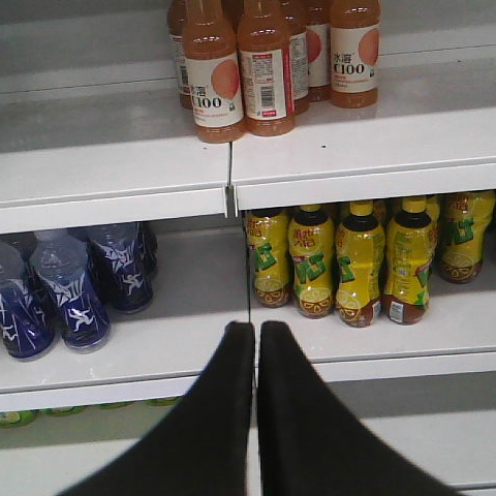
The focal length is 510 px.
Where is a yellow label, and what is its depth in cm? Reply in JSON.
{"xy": [310, 242], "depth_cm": 70.8}
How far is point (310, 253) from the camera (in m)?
0.719
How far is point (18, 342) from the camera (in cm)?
74.6
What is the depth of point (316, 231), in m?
0.701
